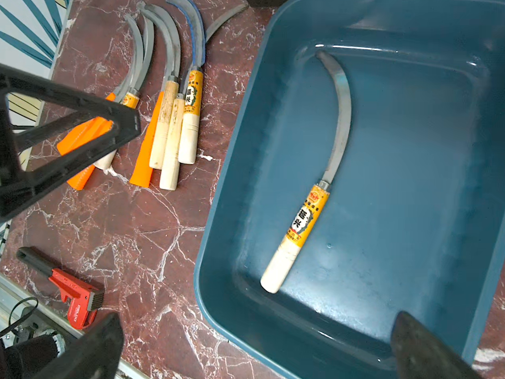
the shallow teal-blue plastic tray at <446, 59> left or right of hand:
right
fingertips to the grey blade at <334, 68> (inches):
12.1
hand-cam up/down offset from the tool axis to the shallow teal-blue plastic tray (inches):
2.3 up
